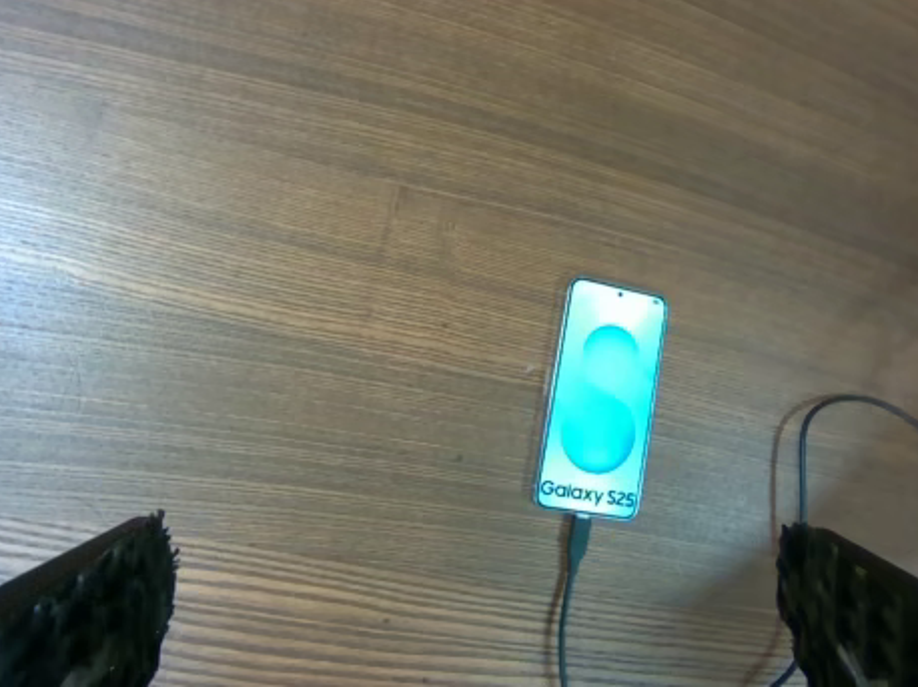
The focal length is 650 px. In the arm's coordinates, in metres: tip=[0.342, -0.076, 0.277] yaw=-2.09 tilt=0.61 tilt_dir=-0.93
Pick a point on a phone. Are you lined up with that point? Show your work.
Phone: at (596, 437)
Going straight down, the gripper lands at: (347, 434)
Error right in the picture ≈ 0.154 m
Error up in the picture ≈ -0.003 m
Picture right, in the arm's axes = (cos(yaw), sin(yaw)) = (cos(-2.09), sin(-2.09)) = (-0.496, -0.868)
Picture up, in the arm's axes = (-sin(yaw), cos(yaw)) = (0.868, -0.496)
Move = error right · picture right + error up · picture up = 0.154 · (-0.496, -0.868) + (-0.003) · (0.868, -0.496) = (-0.079, -0.132) m
Goal = tip + move = (0.342, -0.076) + (-0.079, -0.132) = (0.263, -0.208) m
Distance to move = √((-0.079)² + (-0.132)²) = 0.154 m
Lined up (within 0.02 m)? 0.154 ≥ 0.02, so no
